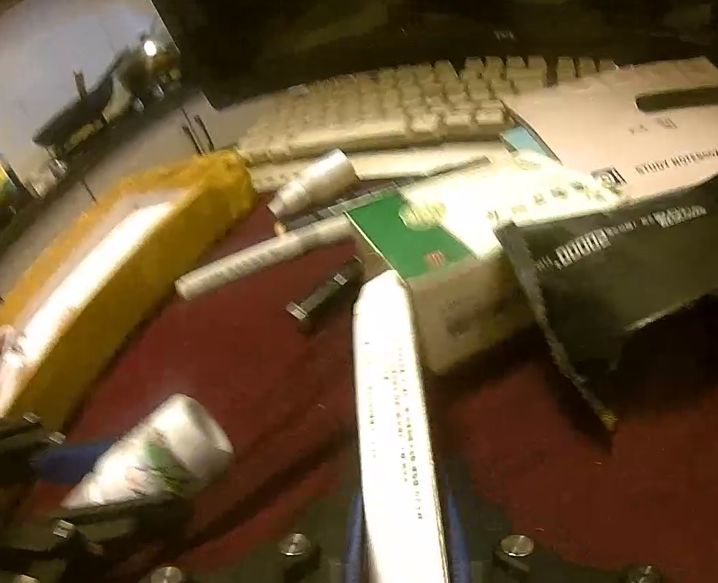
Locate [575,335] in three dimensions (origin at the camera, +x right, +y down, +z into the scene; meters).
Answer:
(0.064, 0.012, 0.112)

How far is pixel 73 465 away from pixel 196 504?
5.9 cm

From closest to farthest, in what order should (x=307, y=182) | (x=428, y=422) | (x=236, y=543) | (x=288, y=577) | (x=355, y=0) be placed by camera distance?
(x=288, y=577)
(x=428, y=422)
(x=236, y=543)
(x=307, y=182)
(x=355, y=0)

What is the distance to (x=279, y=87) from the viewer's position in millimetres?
440

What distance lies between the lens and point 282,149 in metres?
0.352

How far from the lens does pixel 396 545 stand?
0.077m

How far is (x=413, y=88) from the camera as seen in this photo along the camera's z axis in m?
0.339

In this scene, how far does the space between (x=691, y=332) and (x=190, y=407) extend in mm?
200

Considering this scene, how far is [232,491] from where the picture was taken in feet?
0.483

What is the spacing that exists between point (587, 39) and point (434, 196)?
0.855 feet

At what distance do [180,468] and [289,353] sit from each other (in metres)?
0.079

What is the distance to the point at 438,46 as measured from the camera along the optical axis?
342mm

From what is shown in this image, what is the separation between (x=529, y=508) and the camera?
108mm

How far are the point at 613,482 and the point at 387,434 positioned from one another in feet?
0.253

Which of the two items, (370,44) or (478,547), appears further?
(370,44)

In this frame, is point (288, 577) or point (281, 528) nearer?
point (288, 577)

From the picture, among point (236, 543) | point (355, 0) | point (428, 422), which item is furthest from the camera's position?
point (355, 0)

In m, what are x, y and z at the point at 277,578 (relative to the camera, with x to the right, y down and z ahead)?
(-0.017, 0.052, 0.063)

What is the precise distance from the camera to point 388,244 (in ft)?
0.514

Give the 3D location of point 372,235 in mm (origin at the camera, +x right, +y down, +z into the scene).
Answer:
(5, -22, 166)

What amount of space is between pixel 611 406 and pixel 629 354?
0.084ft

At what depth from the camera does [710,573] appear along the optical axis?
6.8 cm

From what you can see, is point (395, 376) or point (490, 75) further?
point (490, 75)
